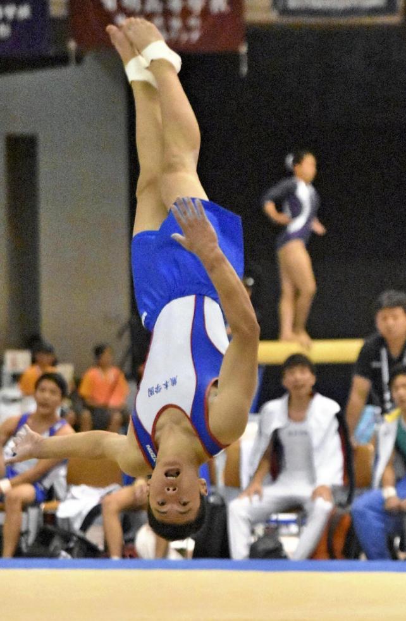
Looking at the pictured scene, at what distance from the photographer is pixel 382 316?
11.7m

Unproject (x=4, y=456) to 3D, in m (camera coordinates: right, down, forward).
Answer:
(-1.06, 0.78, 11.28)

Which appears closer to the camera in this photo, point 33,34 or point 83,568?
point 83,568

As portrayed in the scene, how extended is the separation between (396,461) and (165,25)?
5.52 meters

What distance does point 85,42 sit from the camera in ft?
51.6

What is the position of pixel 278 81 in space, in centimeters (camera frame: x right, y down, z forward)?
(81, -247, 2273)

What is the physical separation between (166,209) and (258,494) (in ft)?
10.5

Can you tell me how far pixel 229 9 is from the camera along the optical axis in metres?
15.7

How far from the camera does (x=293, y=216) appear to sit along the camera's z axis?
16391 millimetres

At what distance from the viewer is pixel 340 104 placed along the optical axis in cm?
2280

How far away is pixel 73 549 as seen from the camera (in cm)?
1111

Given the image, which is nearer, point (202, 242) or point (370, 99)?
point (202, 242)

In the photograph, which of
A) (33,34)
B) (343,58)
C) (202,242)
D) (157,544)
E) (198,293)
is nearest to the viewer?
(202,242)

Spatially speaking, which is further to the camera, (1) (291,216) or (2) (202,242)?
(1) (291,216)

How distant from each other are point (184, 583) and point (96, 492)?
439 centimetres

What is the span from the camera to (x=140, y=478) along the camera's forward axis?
11.5m

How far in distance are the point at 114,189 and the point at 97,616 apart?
17243mm

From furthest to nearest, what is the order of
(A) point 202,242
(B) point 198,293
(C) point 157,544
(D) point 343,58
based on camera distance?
(D) point 343,58, (C) point 157,544, (B) point 198,293, (A) point 202,242

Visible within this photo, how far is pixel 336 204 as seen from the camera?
23500 mm

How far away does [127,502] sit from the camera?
11.4m

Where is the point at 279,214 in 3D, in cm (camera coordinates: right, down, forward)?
(58, -73, 1617)

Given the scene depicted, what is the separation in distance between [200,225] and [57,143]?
17.2 meters

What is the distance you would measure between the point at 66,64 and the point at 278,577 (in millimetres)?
14020
